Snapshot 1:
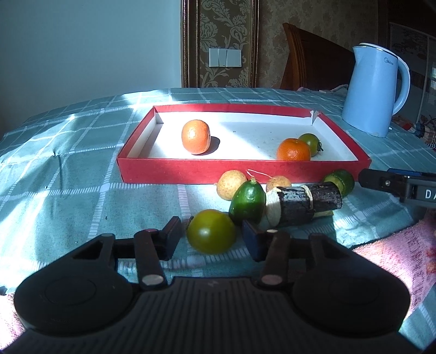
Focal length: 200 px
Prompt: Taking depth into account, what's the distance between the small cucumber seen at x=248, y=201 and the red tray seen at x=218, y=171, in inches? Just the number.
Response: 2.1

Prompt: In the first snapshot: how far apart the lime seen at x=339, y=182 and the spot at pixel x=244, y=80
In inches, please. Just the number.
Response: 35.3

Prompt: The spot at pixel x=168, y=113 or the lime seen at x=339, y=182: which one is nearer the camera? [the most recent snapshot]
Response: lime seen at x=339, y=182

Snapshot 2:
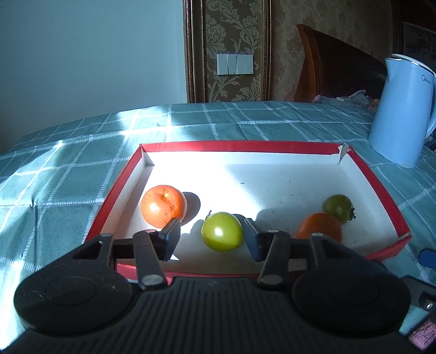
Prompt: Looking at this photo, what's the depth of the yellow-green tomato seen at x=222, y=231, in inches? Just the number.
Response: 5.5

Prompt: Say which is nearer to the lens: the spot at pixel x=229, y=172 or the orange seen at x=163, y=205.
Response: orange seen at x=163, y=205

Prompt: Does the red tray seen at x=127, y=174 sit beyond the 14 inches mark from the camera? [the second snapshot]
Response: nope

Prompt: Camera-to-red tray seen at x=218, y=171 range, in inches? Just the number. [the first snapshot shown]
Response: 8.1

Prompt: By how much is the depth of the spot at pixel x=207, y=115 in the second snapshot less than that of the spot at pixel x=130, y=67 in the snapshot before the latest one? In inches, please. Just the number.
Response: 9.7

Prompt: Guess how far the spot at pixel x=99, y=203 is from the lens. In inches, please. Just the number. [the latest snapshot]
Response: 9.0

